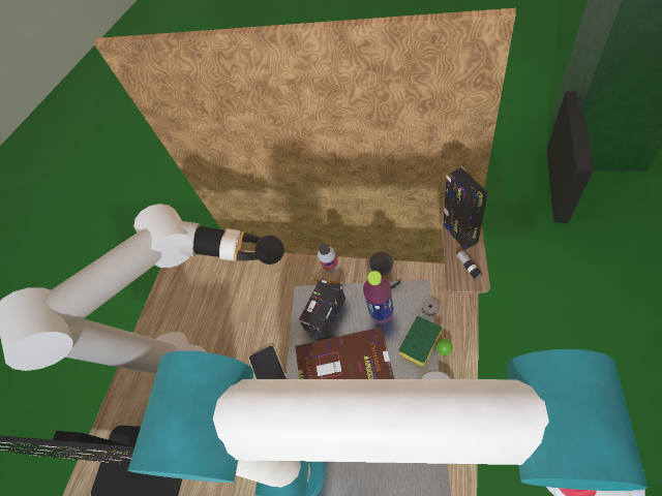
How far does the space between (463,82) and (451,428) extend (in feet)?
2.65

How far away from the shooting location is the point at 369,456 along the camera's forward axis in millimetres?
403

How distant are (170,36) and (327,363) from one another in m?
0.86

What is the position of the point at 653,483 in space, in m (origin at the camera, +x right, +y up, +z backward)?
(1.056, -0.772, -1.419)

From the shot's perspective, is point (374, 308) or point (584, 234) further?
point (584, 234)

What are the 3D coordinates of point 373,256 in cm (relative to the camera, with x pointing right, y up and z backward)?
(11.5, -2.4, -116.1)

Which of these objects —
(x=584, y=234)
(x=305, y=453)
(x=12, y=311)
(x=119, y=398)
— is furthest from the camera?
(x=584, y=234)

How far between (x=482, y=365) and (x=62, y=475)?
5.799ft

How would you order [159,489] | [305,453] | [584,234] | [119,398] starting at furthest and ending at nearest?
[584,234]
[119,398]
[159,489]
[305,453]

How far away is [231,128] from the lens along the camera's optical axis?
122.7 centimetres

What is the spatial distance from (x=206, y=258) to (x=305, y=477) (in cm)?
72.1

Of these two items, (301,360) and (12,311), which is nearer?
(12,311)

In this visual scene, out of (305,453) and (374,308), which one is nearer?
(305,453)

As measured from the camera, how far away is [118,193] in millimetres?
2624

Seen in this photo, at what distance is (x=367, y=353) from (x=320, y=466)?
0.905ft

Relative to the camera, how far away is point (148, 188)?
2.60 meters

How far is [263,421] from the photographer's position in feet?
1.33

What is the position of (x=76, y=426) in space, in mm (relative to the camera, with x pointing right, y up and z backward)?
(-1108, -776, -1882)

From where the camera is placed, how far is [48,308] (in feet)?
2.45

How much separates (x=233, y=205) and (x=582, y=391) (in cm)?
134.0

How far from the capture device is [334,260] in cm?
119.4

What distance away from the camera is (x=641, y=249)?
1.85 metres

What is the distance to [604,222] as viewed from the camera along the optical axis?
1946mm
